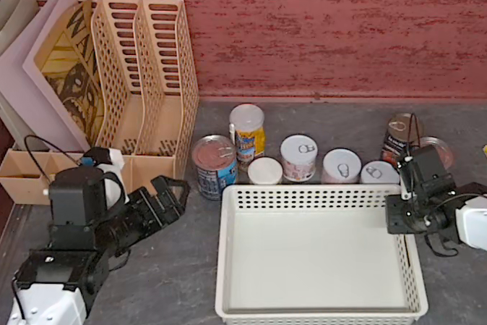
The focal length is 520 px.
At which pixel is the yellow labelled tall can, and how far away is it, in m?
(246, 119), 1.011 m
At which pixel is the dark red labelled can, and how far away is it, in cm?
(402, 128), 104.8 cm
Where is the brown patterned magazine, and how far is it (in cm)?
(66, 61), 99.0 cm
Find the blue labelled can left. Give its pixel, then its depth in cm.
(213, 157), 99.0 cm
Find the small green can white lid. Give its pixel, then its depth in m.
(376, 172), 1.030 m
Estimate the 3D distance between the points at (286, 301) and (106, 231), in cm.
36.8
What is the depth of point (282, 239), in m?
1.006
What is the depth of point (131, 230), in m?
0.703
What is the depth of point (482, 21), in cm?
110.0
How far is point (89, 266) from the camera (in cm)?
58.5
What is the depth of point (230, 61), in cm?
117.9
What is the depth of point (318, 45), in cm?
115.1
